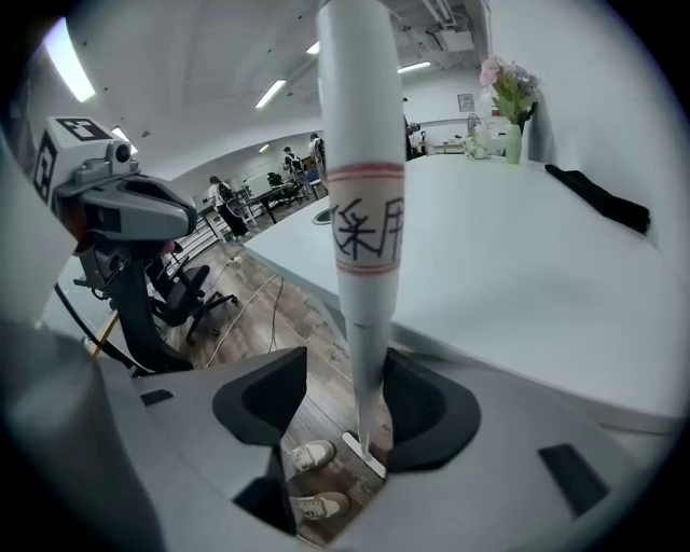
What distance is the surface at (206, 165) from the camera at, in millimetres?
3160 mm
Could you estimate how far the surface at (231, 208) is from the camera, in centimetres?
293.9 cm
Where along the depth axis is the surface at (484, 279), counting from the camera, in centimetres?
7.9 cm
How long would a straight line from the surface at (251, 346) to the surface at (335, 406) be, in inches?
27.2 in
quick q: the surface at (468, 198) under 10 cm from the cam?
no
